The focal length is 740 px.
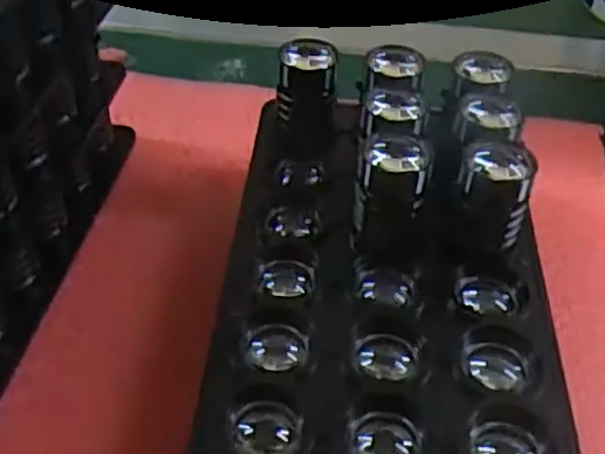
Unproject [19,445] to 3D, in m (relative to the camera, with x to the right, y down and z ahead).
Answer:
(-0.087, 0.067, 0.226)

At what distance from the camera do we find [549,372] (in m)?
0.209

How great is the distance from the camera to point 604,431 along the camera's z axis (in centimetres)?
23.6

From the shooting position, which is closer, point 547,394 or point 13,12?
point 547,394

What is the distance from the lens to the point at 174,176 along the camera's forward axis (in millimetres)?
322

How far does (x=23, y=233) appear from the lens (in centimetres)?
25.7

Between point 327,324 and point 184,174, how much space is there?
128mm

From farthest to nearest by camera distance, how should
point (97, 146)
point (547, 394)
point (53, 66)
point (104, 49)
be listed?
point (104, 49) → point (97, 146) → point (53, 66) → point (547, 394)

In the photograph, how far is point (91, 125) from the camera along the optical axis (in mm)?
304

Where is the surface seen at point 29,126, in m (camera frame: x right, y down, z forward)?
(-0.093, -0.034, 0.252)

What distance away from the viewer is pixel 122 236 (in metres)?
0.293

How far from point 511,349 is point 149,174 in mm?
176

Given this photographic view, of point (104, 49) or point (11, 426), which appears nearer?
point (11, 426)

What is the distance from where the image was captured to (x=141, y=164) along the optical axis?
1.072ft

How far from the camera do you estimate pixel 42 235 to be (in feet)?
0.893

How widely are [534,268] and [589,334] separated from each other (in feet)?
0.148

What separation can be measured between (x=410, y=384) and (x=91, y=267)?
5.36 inches

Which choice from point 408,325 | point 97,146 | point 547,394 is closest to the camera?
point 547,394

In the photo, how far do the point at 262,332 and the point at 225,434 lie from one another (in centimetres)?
3.6

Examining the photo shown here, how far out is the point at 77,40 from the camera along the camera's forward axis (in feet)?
0.919

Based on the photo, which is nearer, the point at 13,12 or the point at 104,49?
the point at 13,12

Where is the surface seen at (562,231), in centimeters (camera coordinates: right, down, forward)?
(10.6, 0.2, 30.0)

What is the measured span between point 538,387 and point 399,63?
12.4cm
